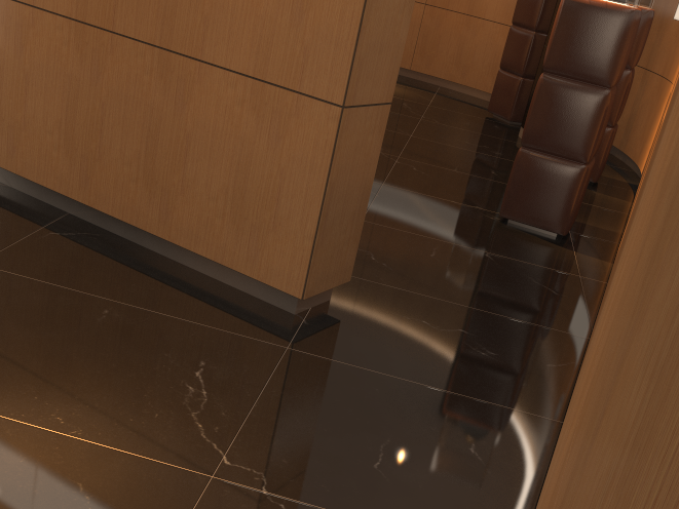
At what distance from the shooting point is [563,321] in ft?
15.0

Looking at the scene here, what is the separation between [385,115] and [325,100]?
1.27 feet

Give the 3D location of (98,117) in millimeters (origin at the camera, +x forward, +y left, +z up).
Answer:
(4259, 1118, 633)

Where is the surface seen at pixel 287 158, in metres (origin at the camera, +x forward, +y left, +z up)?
(3.76, 0.21, 0.39)

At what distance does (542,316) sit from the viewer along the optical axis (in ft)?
15.1

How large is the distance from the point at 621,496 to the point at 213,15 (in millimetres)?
3664

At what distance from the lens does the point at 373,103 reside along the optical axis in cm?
378

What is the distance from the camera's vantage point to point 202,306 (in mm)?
3832

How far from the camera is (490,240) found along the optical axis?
18.6 feet

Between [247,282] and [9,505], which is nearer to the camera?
[9,505]

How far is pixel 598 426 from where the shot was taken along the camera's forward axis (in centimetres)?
77

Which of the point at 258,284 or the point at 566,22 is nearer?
the point at 258,284

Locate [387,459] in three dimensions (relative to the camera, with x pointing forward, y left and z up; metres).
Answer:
(2.99, -0.16, -0.68)

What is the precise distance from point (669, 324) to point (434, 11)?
1172 cm

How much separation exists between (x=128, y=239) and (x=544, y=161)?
2866 millimetres

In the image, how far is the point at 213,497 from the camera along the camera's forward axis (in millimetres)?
2590

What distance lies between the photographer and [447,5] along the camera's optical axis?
11.6 metres

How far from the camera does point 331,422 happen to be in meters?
3.14

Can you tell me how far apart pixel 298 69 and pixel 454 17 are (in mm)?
8400

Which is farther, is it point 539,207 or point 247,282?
point 539,207

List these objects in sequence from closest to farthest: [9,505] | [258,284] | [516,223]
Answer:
1. [9,505]
2. [258,284]
3. [516,223]

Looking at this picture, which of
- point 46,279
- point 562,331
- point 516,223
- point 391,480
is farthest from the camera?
point 516,223

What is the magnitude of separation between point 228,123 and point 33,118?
119 centimetres
